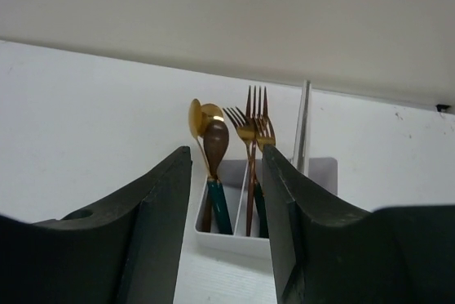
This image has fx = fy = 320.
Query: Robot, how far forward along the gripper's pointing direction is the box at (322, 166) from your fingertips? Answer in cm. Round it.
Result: About 10 cm.
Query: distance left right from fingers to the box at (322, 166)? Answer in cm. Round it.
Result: Probably 10 cm right.
